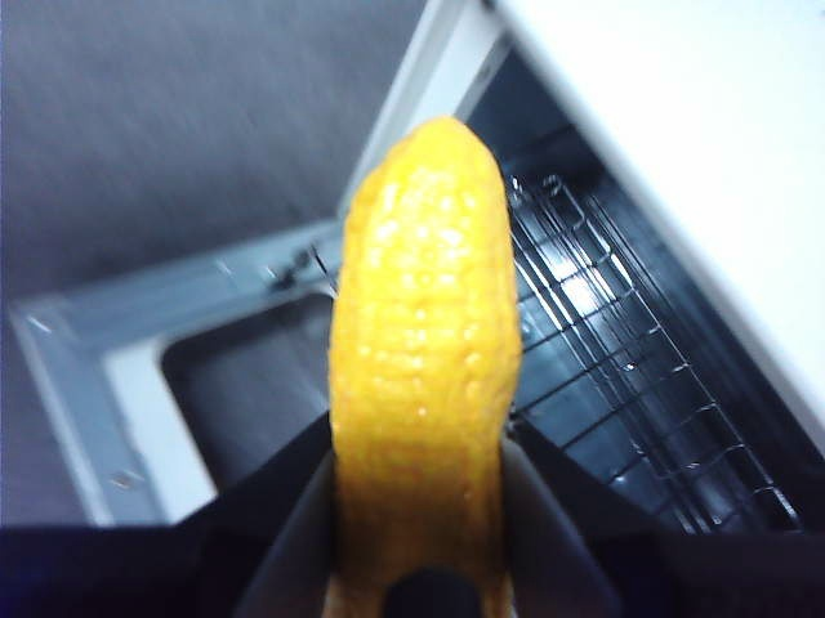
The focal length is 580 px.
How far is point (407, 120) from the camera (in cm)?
25.9
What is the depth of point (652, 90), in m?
0.181
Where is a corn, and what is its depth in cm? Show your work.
Location: (426, 321)
Edge pixels: (328, 365), (518, 370)
Apparent size = √((518 − 328)² + (370 − 365)²) = 190 px
Actual size ≈ 3.4 cm
Depth = focal length × actual size / apparent size = 580 × 3.4 / 190 = 10.4 cm
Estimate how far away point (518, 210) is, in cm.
38.8
